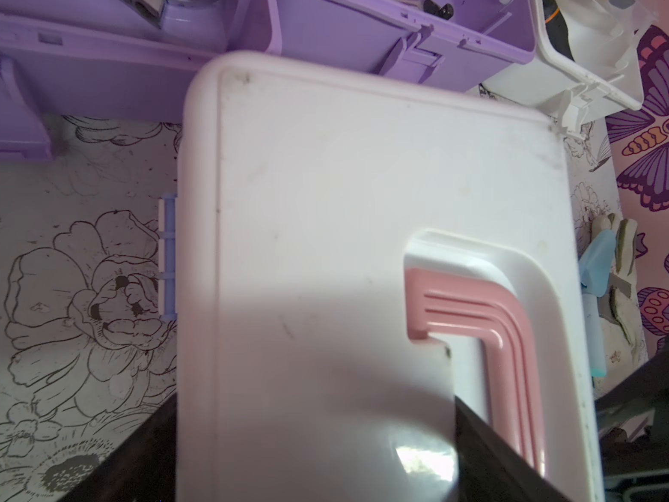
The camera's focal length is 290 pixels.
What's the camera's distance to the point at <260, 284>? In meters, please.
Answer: Looks like 0.071m.
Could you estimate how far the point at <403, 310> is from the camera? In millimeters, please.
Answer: Looks like 83mm.
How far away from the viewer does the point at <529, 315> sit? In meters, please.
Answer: Looks like 0.104m.
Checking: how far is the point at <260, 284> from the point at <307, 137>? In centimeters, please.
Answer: Best guess: 4.0cm.
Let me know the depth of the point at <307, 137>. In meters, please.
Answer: I'd say 0.079m.
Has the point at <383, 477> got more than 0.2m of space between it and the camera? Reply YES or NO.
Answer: NO
